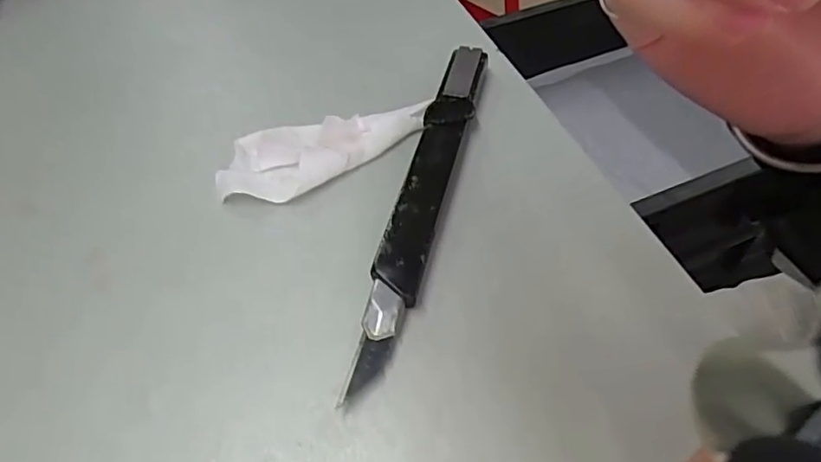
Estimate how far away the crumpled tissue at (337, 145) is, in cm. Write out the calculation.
Edges: (216, 173), (422, 127)
Physical size across the view ≈ 7.7 cm
Size in pixels = sqrt((422 - 216)^2 + (173 - 127)^2) = 211 px
Focal length ≈ 560 px
Distance from the camera = focal length * physical size / size in pixels = 560 * 7.7 / 211 = 20.4 cm
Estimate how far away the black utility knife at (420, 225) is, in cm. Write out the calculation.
Edges: (461, 46), (349, 405)
Physical size across the view ≈ 12.8 cm
Size in pixels = sqrt((461 - 349)^2 + (405 - 46)^2) = 376 px
Distance from the camera = focal length * physical size / size in pixels = 560 * 12.8 / 376 = 19.1 cm
